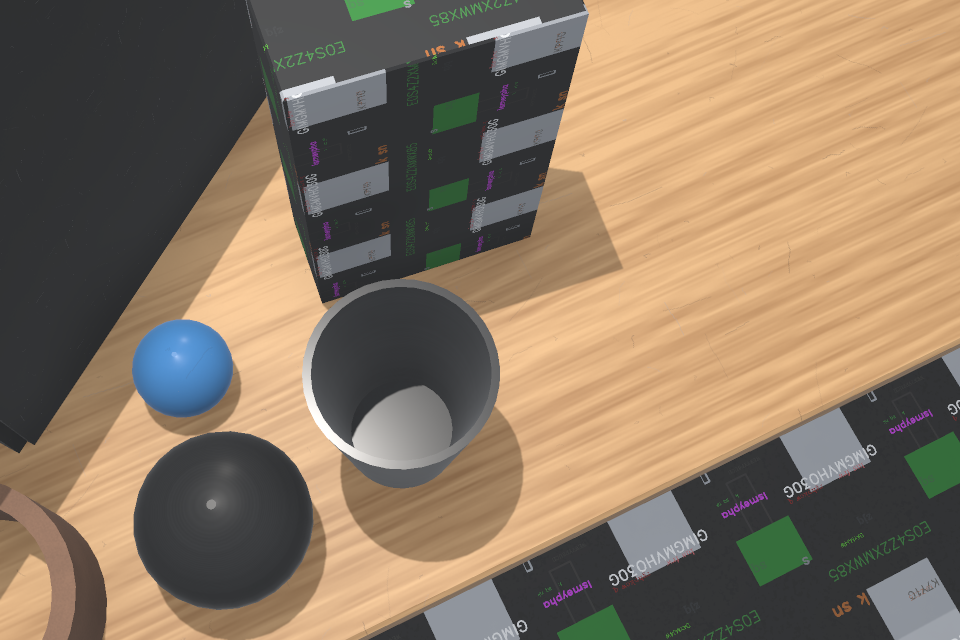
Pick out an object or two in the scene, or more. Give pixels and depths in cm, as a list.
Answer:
- cup (401,379): 50.8 cm

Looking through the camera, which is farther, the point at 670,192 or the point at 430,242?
the point at 670,192

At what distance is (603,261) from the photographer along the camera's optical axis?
0.536m

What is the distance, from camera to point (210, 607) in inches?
17.45

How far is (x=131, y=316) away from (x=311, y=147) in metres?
0.171

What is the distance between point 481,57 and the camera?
1.208ft

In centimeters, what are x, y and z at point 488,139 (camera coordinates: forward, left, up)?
(42.5, -0.3, 6.4)

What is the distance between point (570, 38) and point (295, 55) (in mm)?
86

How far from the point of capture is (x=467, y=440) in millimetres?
413

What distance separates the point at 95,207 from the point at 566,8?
7.52 inches

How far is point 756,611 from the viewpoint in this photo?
44.94 inches

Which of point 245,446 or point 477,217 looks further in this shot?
point 477,217

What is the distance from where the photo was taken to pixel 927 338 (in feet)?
1.752

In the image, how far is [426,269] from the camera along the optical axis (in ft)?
1.731

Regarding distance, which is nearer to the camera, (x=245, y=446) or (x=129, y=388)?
(x=245, y=446)

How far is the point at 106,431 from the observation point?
1.637 ft

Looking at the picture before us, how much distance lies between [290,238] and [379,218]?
87 mm

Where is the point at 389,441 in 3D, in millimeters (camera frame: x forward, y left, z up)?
(501, 38, -50)
